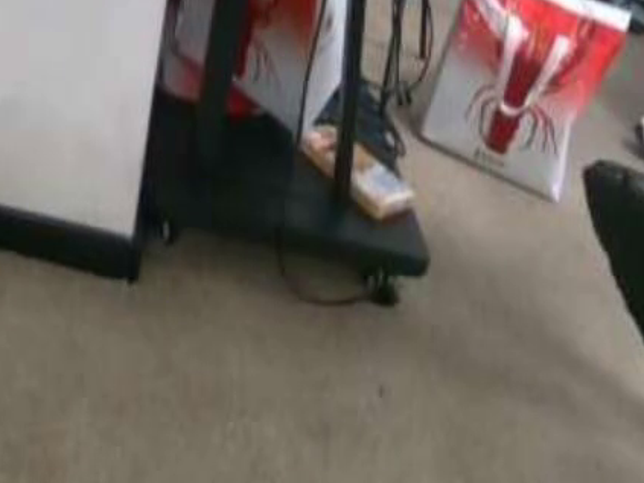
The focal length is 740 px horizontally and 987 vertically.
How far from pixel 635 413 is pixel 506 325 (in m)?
0.19

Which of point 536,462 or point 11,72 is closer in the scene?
point 11,72

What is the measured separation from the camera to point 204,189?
1031 millimetres

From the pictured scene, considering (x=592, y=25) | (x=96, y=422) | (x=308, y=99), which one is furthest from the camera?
(x=592, y=25)

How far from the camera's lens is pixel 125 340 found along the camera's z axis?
882mm

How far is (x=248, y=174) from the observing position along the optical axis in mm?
1095

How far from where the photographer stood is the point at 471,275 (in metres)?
1.27

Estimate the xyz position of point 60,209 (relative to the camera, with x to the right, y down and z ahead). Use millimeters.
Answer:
(-336, -29, 911)

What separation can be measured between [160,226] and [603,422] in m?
0.65

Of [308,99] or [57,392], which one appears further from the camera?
[308,99]

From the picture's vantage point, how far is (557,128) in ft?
4.94

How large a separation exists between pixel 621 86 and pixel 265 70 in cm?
158.6

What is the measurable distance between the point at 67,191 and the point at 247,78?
35.8cm

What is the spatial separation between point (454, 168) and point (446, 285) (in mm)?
370

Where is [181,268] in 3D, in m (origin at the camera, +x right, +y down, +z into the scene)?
(-0.194, 0.030, 1.011)

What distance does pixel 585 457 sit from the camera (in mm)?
1031

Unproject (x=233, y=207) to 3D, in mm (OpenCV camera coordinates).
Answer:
(-124, -34, 1026)

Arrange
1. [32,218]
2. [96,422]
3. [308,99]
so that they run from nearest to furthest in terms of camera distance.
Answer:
[96,422], [32,218], [308,99]

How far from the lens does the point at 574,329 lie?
1252 millimetres

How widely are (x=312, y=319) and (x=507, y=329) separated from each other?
32.8cm

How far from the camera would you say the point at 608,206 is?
4.76 inches

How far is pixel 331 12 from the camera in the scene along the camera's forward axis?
101.9 centimetres
